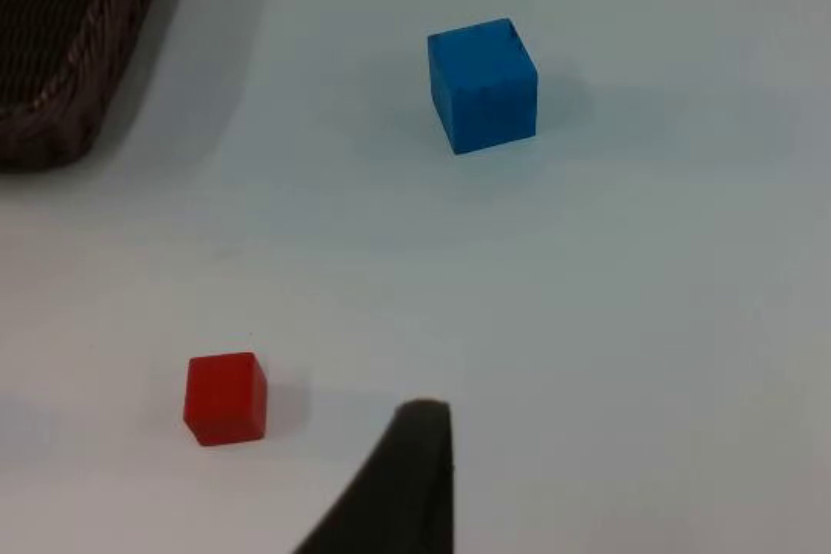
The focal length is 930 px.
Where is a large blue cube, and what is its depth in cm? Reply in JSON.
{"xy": [483, 73], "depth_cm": 50.0}
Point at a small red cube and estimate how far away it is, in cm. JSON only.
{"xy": [226, 383], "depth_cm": 40.5}
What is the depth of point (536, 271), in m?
0.477
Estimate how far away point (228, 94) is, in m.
0.567
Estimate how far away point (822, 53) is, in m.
0.580
